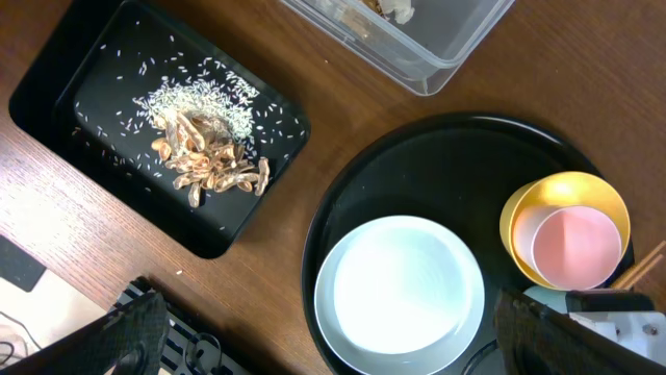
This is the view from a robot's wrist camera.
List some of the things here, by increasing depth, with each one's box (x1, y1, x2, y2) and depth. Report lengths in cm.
- clear plastic container: [281, 0, 514, 96], 27.6 cm
- pink cup: [513, 206, 622, 291], 29.9 cm
- yellow cup: [499, 172, 631, 290], 33.4 cm
- rectangular black tray: [9, 0, 310, 258], 38.0 cm
- round black tray: [302, 114, 599, 374], 38.2 cm
- white plate: [314, 216, 484, 375], 39.1 cm

